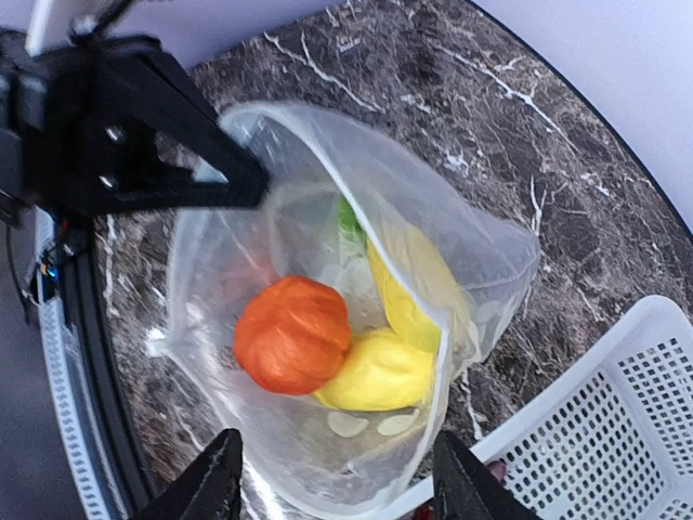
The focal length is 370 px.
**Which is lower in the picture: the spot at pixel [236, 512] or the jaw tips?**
The spot at pixel [236, 512].

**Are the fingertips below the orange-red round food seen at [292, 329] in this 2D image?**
Yes.

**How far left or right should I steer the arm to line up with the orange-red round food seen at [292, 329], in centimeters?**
2.5 centimeters to the left.

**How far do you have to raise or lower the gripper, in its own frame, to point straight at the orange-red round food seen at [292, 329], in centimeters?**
3.7 centimeters down.

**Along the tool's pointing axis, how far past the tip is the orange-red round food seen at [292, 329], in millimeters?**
107 millimeters.

